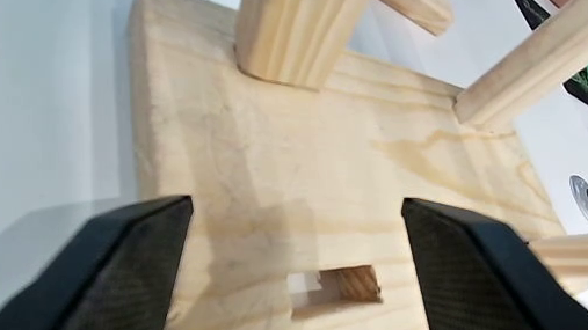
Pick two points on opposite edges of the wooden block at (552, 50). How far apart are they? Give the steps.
Real size: about 3.1 cm
Edge pixels: (535, 30), (572, 73)
Size in pixels = sqrt((572 - 535)^2 + (73 - 30)^2) = 57 px
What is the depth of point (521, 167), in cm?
23.0
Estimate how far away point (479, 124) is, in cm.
21.5
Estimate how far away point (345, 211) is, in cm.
13.6
